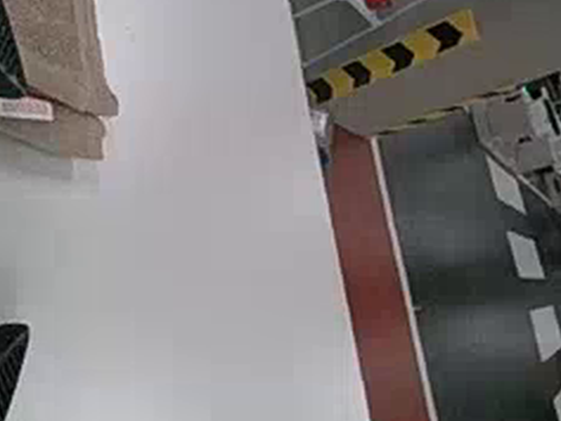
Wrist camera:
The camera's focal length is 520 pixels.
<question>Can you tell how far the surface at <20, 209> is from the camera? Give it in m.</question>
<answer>~0.25 m</answer>
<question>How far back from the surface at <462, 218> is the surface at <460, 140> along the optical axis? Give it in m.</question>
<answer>~0.89 m</answer>
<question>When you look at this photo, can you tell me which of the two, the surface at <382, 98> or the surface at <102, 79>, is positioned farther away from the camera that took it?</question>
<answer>the surface at <382, 98></answer>
